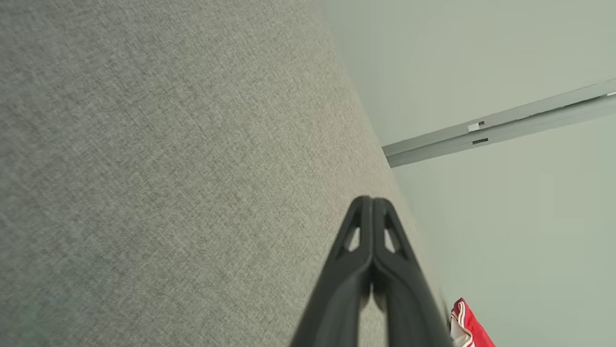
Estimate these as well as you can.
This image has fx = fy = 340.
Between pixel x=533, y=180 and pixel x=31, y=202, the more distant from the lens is pixel x=533, y=180.
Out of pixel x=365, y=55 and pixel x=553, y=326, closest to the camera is pixel x=365, y=55.
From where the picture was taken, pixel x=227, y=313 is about 17.0cm away.
